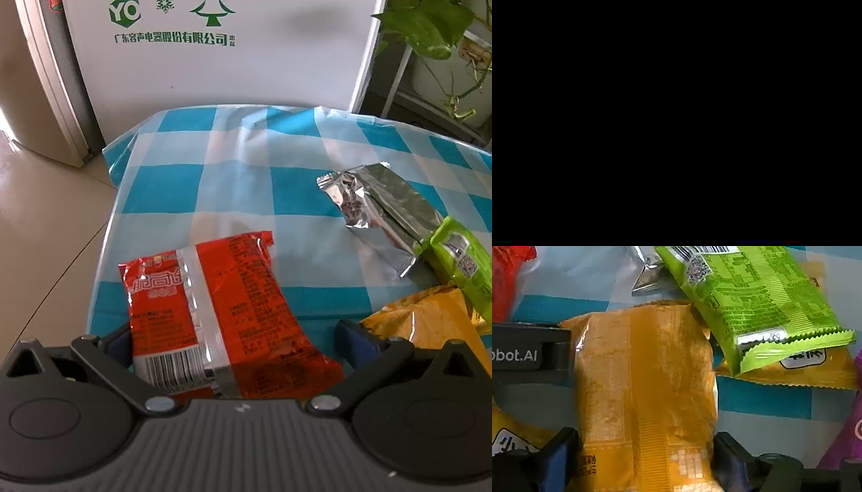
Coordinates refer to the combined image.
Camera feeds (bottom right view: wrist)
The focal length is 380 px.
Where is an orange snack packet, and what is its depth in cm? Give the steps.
Pixel: (647, 402)
Edges: (579, 428), (717, 419)
Span in pixels = √((717 - 579)² + (428 - 419)²) = 138 px
Physical span ≈ 4.7 cm
Depth = focal length · physical span / span in pixels = 380 · 4.7 / 138 = 12.9 cm
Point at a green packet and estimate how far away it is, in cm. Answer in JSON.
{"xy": [744, 285], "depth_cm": 15.5}
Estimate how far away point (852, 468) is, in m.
0.078
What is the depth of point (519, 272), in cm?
23.0
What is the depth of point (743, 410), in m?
0.171
